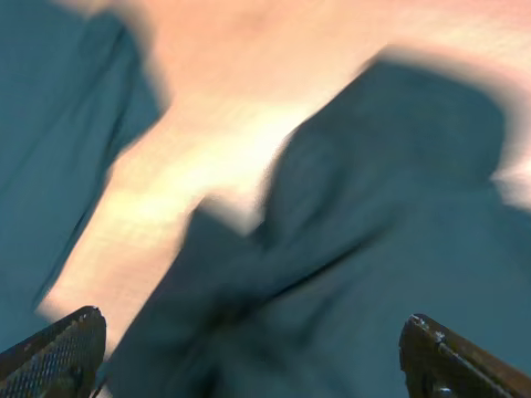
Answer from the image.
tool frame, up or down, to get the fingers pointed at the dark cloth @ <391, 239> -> Down.
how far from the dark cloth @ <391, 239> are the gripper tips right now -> About 239 millimeters.
